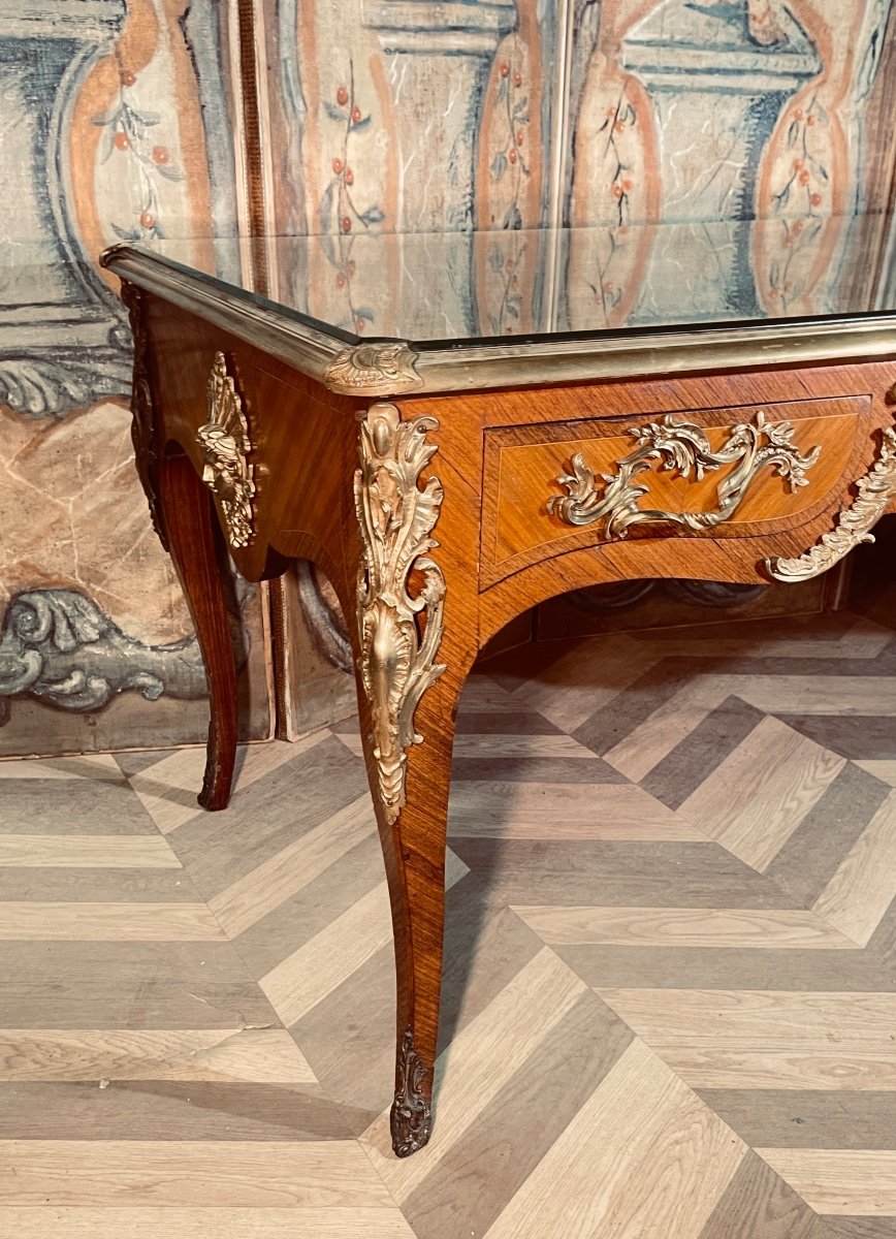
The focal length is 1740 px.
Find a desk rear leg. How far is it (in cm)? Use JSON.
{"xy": [204, 612], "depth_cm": 239.3}
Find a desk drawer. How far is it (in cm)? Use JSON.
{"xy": [665, 477], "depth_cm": 174.5}
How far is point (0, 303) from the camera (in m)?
2.383
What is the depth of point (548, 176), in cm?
262.6
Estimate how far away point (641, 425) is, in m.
1.715
